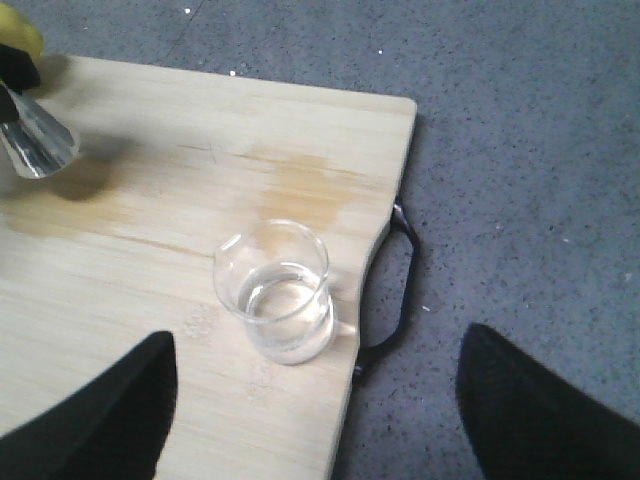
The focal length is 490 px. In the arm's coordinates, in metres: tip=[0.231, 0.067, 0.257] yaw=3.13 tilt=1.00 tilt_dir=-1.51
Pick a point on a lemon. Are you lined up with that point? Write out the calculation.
Lemon: pixel (18, 34)
Spot straight below the gripper: (363, 472)
Offset right in the image ≈ -0.218 m
Offset up in the image ≈ 0.279 m
Image right, in the arm's axes = (cos(yaw), sin(yaw)) = (cos(3.13), sin(3.13)) = (-1.000, 0.012)
Image up, in the arm's axes = (-sin(yaw), cos(yaw)) = (-0.012, -1.000)
Move = offset right × image right + offset up × image up = -0.218 × (-1.000, 0.012) + 0.279 × (-0.012, -1.000) = (0.215, -0.282) m
New position = tip + move = (0.231, 0.067) + (0.215, -0.282) = (0.446, -0.215) m
Length of the move = √(0.215² + (-0.282)²) = 0.355 m
Lined up (within 0.02 m)? 0.355 ≥ 0.02, so no
